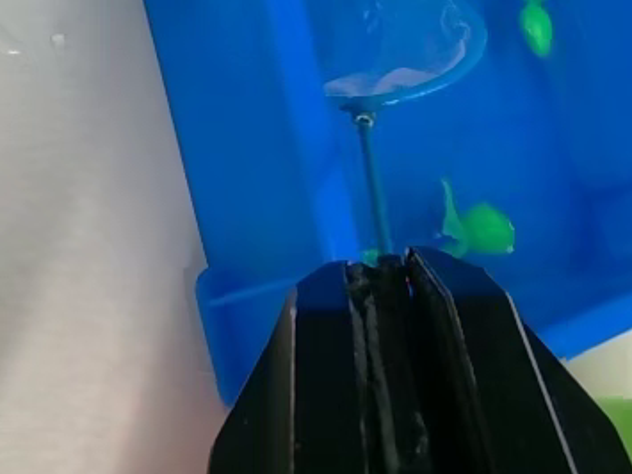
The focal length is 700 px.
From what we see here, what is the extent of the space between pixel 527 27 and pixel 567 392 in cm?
26.7

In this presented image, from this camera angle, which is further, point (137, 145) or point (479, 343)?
point (137, 145)

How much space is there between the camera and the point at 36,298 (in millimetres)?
199

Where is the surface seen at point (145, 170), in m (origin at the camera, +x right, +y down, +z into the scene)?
(-0.054, -0.021, 0.221)

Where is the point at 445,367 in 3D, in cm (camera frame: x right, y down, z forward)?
(1.3, 1.3, 6.9)

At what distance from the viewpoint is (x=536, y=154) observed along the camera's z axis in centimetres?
30.1

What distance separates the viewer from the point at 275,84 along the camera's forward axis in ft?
0.56

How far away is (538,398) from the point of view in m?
0.06

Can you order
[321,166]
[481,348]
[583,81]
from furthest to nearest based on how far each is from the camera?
[583,81] → [321,166] → [481,348]

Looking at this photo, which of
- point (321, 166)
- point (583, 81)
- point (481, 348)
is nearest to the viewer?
point (481, 348)

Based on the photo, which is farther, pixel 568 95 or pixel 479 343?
pixel 568 95

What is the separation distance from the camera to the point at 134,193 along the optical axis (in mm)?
218

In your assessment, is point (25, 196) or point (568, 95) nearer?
point (25, 196)

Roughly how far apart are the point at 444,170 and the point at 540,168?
5.9 centimetres

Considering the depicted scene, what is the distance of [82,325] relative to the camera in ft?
0.67

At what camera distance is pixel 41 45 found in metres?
0.21

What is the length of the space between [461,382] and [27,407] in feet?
0.53

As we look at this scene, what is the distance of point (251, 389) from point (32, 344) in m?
0.15

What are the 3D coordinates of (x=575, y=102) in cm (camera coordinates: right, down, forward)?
(11.4, -5.9, 30.3)

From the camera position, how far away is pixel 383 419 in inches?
2.55

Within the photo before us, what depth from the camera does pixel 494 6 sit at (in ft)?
0.99

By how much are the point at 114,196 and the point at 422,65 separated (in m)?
0.10

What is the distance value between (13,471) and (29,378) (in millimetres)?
24
